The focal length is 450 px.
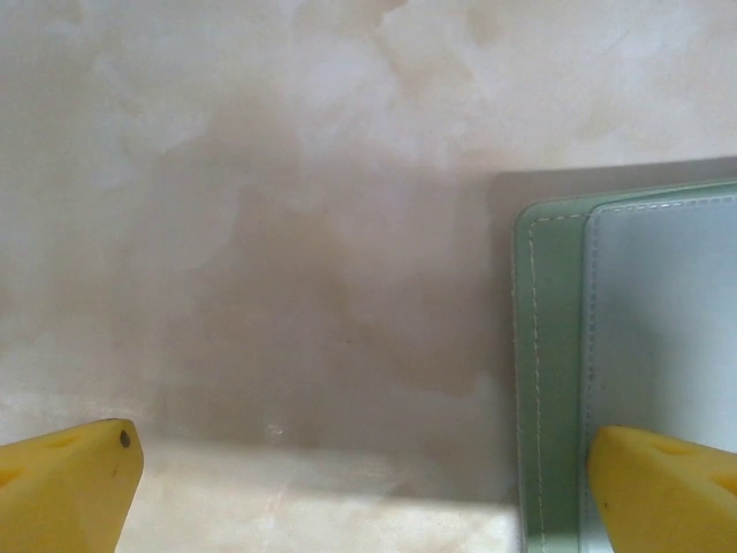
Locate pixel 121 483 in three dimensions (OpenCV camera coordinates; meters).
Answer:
(-0.047, 0.040, 0.088)

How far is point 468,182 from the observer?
0.310 feet

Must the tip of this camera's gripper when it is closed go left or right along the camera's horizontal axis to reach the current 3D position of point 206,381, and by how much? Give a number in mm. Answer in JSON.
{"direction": "left", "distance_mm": 37}

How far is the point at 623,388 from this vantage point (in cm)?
9.2

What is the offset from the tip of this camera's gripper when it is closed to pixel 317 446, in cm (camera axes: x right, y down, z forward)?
(-1.1, 0.4, 1.2)

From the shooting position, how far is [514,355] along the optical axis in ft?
0.324

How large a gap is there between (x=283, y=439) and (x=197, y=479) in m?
0.025

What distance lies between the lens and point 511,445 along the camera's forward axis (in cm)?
10.2

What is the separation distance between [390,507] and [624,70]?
10.7cm

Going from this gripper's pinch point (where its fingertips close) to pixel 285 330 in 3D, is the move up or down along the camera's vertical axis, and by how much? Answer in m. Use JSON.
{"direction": "up", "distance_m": 0.023}

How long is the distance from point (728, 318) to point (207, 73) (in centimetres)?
11.6

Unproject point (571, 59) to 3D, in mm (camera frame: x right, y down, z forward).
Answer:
(42, -44, 89)

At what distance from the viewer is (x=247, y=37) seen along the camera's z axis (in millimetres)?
93

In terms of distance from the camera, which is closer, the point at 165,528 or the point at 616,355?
the point at 616,355

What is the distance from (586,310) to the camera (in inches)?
3.52

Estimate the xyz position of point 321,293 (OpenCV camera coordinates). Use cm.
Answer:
(-0.9, 0.3, 10.0)

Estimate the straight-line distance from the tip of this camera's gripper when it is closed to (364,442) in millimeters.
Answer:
11

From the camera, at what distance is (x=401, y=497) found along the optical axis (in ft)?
0.347

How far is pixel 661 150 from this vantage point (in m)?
0.090

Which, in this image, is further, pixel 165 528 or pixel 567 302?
pixel 165 528

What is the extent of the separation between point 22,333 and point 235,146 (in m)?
0.069

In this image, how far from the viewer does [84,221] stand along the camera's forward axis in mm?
102

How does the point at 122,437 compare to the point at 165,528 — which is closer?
the point at 122,437

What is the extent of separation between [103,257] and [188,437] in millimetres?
46

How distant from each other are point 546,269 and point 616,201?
0.019 metres
